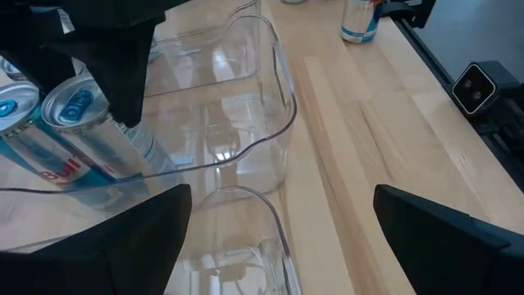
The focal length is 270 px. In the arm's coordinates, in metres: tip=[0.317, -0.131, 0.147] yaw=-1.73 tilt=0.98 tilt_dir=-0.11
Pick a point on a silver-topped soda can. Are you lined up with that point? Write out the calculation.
Silver-topped soda can: at (361, 17)
Going straight down, the gripper lands at: (291, 274)
Offset right in the image ≈ 0.115 m
Offset up in the image ≈ 0.310 m
Image right, in the arm's axes = (cos(yaw), sin(yaw)) = (cos(-1.73), sin(-1.73)) = (-0.159, -0.987)
Image up, in the arm's axes = (-sin(yaw), cos(yaw)) = (0.987, -0.159)
Move = offset right × image right + offset up × image up = 0.115 × (-0.159, -0.987) + 0.310 × (0.987, -0.159) = (0.288, -0.163) m
Goal = tip + move = (0.317, -0.131) + (0.288, -0.163) = (0.605, -0.294) m
Length of the move = √(0.288² + (-0.163)²) = 0.331 m
Lined up (within 0.02 m)? 0.331 ≥ 0.02, so no
